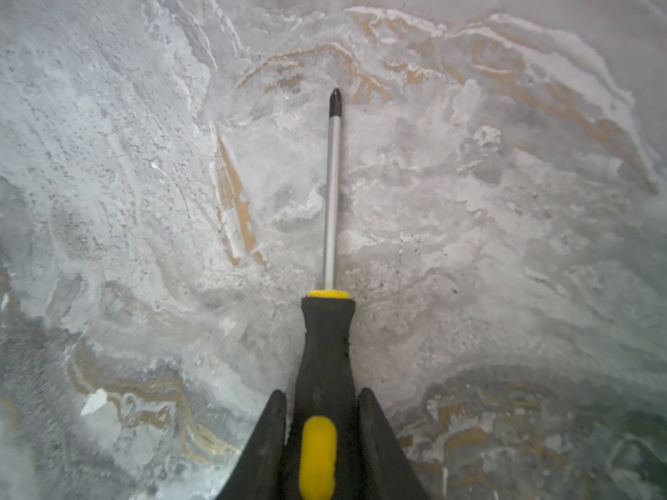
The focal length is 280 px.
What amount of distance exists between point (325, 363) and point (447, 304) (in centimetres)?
4.7

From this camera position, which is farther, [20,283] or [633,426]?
[20,283]

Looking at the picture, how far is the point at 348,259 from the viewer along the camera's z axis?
10.3 cm

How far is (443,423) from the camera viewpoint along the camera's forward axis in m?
0.094

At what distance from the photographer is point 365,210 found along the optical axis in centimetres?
10.4

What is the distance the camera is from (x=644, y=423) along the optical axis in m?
0.088

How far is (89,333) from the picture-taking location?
10.8 centimetres

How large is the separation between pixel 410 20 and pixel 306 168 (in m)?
0.070

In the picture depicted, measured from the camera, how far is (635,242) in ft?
0.310

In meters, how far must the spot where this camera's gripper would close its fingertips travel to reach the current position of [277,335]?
0.028

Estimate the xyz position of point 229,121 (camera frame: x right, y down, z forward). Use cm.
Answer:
(-4.3, -5.0, 11.5)

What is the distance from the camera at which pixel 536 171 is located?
3.96 inches

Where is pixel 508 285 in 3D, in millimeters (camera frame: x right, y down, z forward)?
(59, 11, 97)

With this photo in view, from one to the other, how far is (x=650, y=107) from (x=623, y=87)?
11 millimetres

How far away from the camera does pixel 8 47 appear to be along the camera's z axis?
0.133m

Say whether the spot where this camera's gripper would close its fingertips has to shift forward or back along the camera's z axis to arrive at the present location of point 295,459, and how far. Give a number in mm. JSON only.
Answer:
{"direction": "back", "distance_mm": 27}

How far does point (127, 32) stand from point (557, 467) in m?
0.231

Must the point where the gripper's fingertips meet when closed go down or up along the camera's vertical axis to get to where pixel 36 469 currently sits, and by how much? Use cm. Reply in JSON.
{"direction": "down", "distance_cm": 2.8}

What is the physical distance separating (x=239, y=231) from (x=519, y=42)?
0.411ft

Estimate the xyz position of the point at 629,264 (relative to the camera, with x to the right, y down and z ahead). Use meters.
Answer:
(0.096, 0.005, 0.094)

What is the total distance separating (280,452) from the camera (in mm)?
72

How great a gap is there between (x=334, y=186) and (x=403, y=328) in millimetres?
53

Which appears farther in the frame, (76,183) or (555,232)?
(76,183)

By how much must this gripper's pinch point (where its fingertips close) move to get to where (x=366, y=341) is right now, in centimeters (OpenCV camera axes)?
(1.4, -2.0, 0.3)
